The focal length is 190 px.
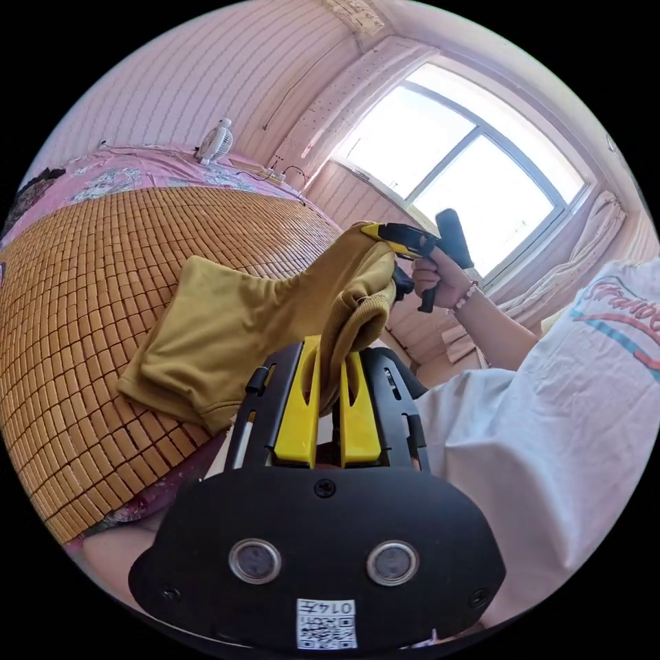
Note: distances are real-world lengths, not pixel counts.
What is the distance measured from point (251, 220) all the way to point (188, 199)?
0.815 feet

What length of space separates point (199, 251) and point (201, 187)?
489mm

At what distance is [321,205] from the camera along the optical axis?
5.222 ft

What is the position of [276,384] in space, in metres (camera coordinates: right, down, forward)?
(-0.026, 0.022, 0.084)

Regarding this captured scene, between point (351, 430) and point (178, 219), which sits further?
point (178, 219)

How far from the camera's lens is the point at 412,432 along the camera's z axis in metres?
0.068

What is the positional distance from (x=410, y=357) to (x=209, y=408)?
5.859 ft

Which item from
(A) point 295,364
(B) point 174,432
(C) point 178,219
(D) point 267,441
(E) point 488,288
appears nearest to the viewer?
(D) point 267,441

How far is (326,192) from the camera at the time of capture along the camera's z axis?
1510 millimetres

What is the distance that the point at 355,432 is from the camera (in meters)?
0.067

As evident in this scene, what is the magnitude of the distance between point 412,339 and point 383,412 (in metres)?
1.749

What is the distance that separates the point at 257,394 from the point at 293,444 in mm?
28

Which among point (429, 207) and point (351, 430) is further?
point (429, 207)

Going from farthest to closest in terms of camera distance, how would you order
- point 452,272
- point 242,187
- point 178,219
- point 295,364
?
point 242,187 > point 178,219 > point 452,272 > point 295,364

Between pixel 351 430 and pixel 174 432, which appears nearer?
pixel 351 430

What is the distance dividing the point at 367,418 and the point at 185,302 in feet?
1.083

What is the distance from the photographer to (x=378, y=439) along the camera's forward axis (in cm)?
6.5

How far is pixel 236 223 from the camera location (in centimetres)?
51.1

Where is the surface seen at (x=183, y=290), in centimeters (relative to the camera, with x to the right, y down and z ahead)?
(-25.8, -7.8, 26.6)

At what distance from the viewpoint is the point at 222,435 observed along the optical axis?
0.692ft

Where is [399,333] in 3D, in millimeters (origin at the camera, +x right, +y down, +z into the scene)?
(605, -21, 1717)

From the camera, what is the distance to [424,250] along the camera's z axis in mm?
236

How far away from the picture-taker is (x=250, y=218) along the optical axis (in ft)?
1.886
